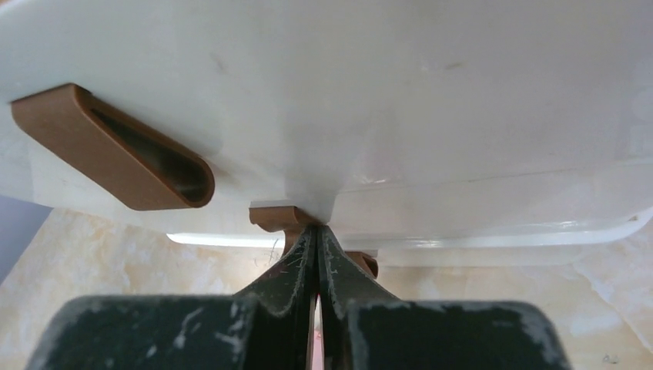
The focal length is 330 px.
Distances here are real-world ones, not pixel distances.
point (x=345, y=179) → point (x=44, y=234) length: 0.503 m.
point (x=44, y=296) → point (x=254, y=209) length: 0.418 m.
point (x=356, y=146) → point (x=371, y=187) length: 0.025 m.
